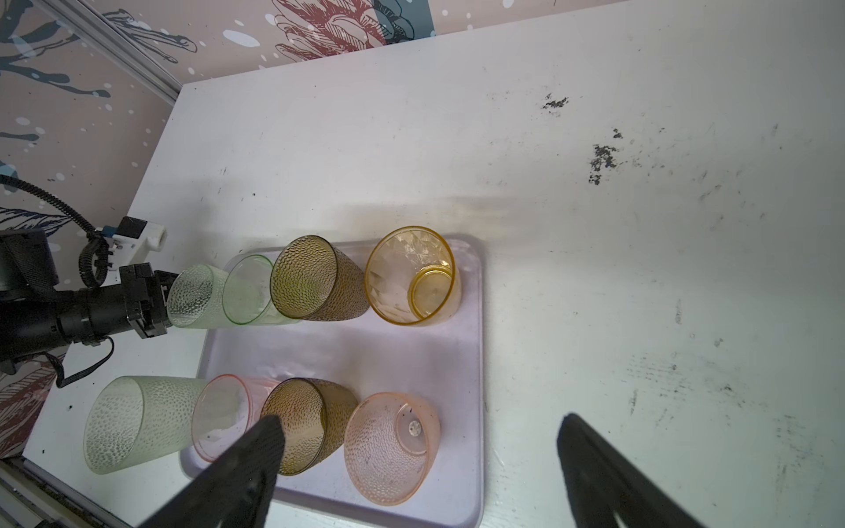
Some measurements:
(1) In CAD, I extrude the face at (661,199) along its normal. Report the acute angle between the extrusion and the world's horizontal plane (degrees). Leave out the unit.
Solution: 90
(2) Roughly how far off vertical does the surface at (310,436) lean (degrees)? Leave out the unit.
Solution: 39
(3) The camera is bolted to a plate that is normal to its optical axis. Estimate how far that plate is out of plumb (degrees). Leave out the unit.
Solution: 65
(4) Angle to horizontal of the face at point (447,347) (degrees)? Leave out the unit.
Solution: 2
